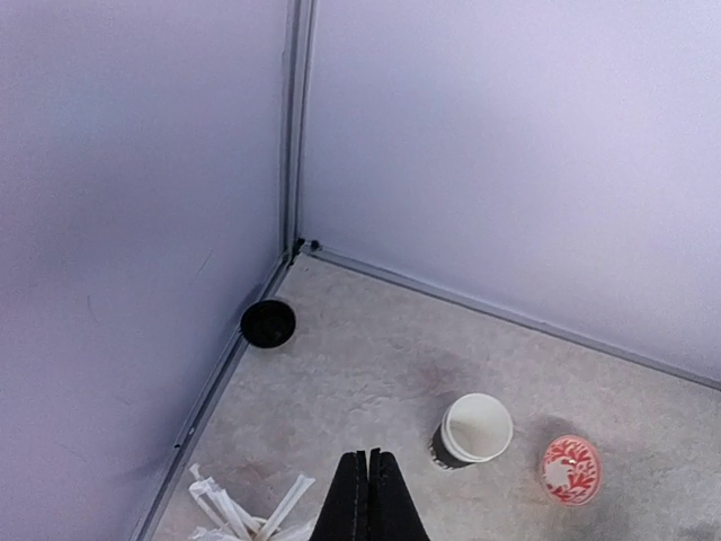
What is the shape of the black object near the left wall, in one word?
Round
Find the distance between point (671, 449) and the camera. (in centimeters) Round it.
around 57 cm
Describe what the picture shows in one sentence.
A dark gripper points down at a grey surface enclosed by pale walls, with a white cup, a round red-and-white patterned item, a round black object and some white stick-like items in clear plastic.
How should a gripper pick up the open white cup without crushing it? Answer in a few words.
Grip it gently by the rim
